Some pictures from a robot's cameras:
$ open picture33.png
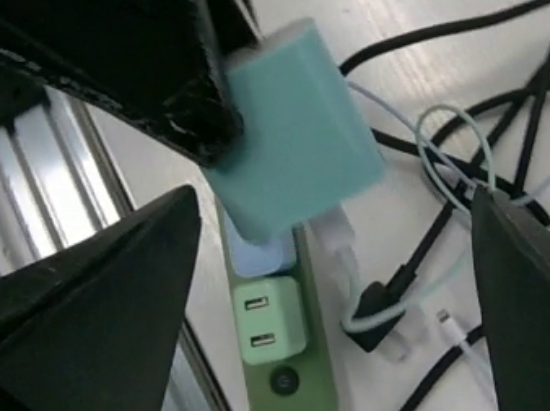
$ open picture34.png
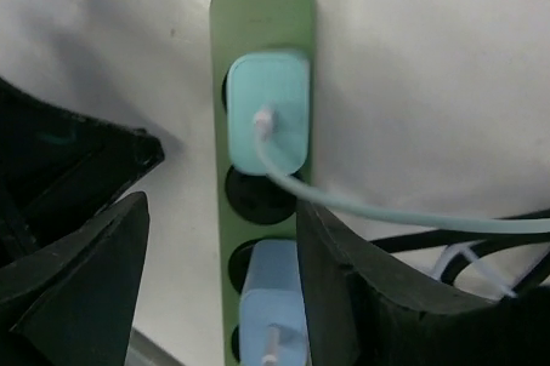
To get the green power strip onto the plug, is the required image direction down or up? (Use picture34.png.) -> Down
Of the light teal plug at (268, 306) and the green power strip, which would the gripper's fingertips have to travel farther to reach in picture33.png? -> The green power strip
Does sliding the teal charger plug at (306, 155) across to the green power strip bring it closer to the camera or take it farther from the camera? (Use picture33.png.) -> Farther
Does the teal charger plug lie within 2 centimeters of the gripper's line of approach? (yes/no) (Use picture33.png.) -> Yes
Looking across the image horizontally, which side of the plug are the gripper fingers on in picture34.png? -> Left
